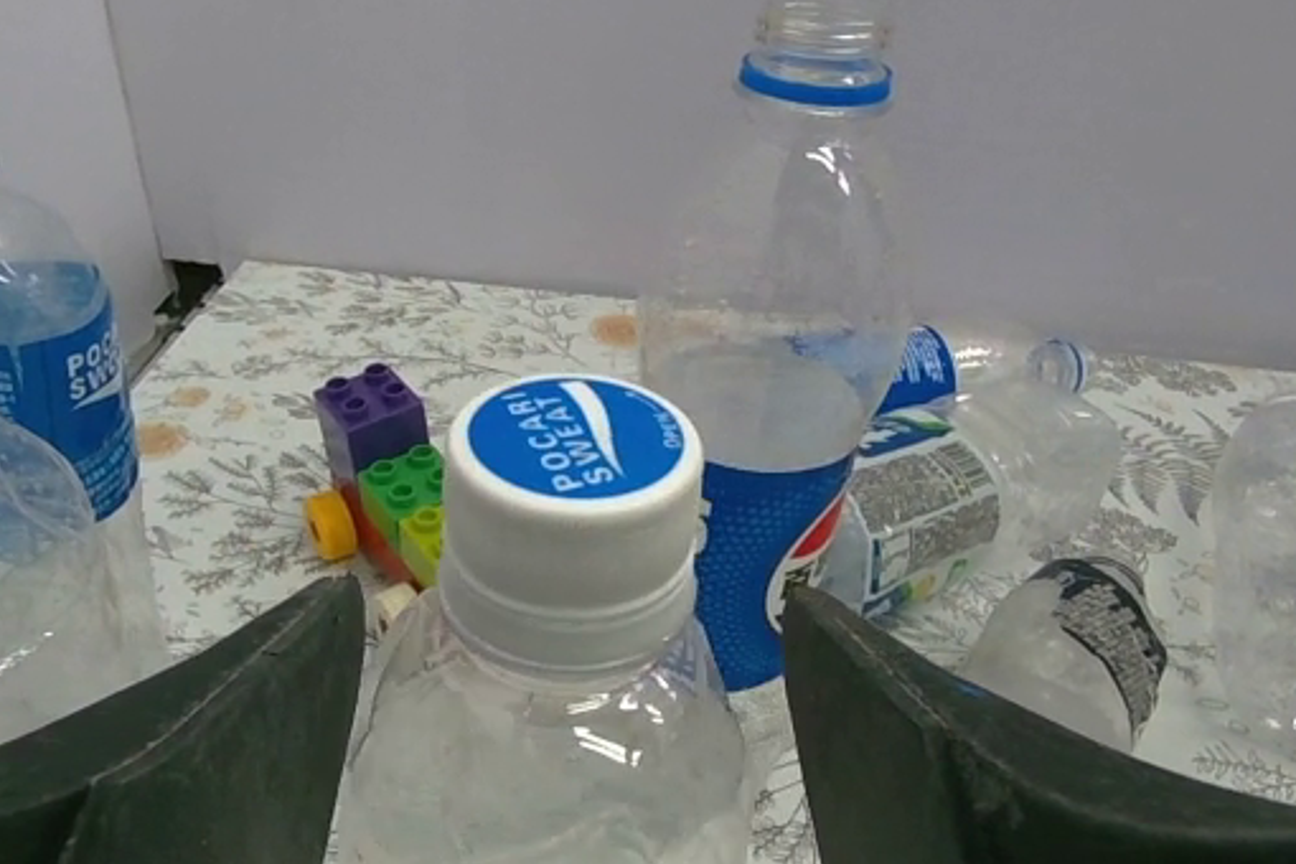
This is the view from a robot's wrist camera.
Tapping the bottle at (11, 298) on its right edge sends it which way, toward the centre or away from the centre of the image? Answer: Away from the centre
If this were one lens of a stereo pair, which would show the larger disparity between left and right images: the bottle at (11, 298) or the cap at (570, 471)? Answer: The cap
If the cap at (570, 471) and the bottle at (11, 298) were accidentally swapped, on which side of the cap at (570, 471) would the bottle at (11, 298) then be, left or right? Answer: Right
